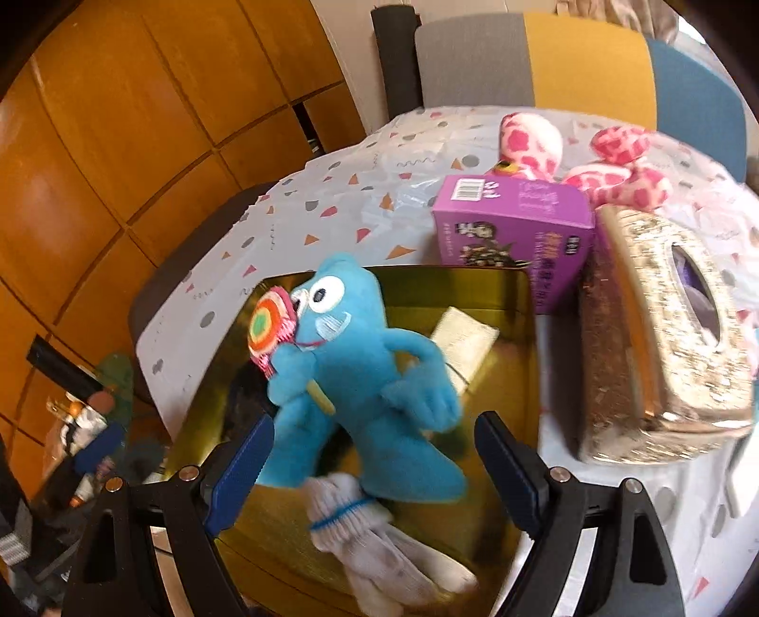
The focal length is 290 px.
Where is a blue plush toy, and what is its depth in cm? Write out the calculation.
Location: (344, 348)
Opposite edges: (273, 366), (452, 386)
Size in pixels = sqrt((452 - 273)**2 + (386 - 366)**2) = 180 px
Real size ~ 11.4 cm
Distance from the camera = focal length * real size / size in pixels = 290 * 11.4 / 180 = 18.4 cm
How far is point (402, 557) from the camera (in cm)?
13.0
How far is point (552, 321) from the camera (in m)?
0.22
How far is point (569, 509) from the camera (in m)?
0.05
